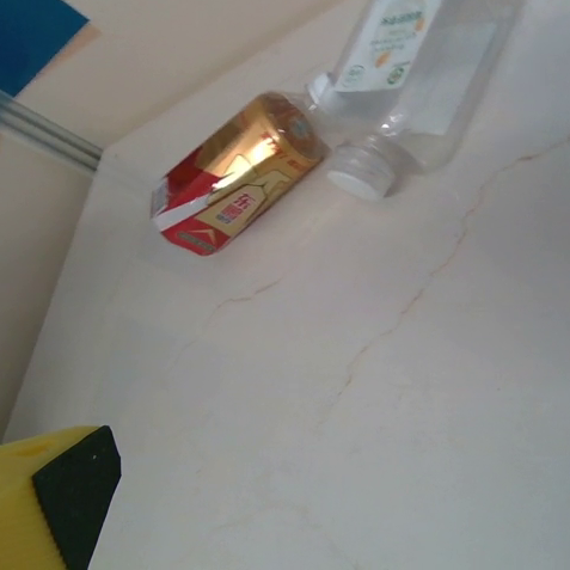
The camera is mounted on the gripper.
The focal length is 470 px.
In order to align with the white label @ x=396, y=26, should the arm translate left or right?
Right
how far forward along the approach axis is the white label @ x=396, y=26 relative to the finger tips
10.1in
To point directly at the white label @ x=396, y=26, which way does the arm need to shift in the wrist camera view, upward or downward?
Up
